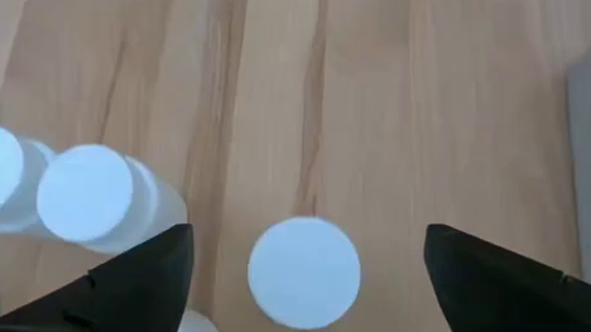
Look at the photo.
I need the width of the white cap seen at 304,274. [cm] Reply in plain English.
The true width of the white cap seen at 304,274 is 3.3 cm.
